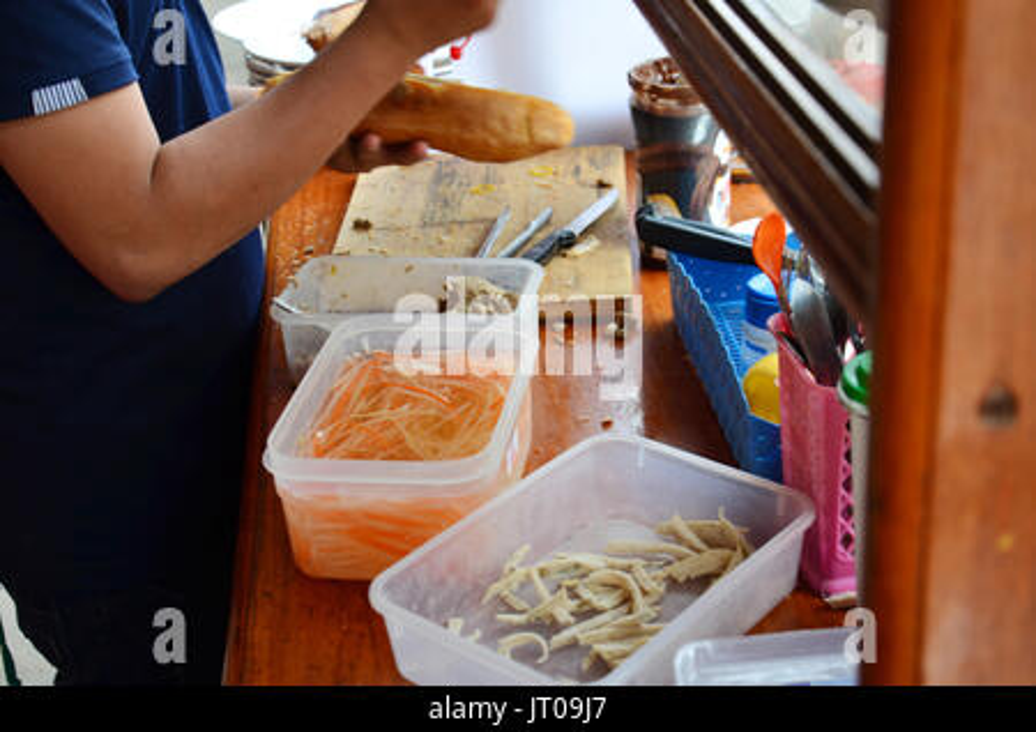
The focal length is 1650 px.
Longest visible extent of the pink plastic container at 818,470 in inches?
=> roughly 6.3 inches
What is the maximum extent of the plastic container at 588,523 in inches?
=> roughly 10.1 inches
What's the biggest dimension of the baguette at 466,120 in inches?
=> roughly 8.3 inches
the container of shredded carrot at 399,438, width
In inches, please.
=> roughly 5.3 inches
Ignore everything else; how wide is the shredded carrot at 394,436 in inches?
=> roughly 4.4 inches
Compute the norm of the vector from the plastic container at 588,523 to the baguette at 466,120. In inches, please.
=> roughly 11.5 inches
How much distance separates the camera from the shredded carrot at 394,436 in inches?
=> roughly 40.2 inches
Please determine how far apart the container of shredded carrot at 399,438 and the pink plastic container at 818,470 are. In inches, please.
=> roughly 10.3 inches
